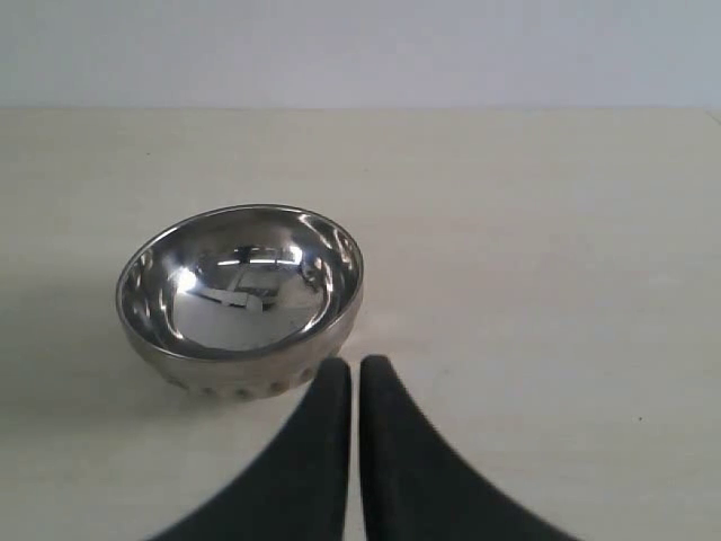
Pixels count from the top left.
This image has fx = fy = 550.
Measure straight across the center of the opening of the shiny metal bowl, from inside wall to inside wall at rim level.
12.5cm.

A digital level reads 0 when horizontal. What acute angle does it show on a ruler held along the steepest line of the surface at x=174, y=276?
49 degrees.

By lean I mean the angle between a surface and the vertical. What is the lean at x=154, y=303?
39 degrees.

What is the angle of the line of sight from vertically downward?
51 degrees.

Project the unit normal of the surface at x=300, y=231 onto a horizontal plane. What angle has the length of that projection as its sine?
66 degrees.

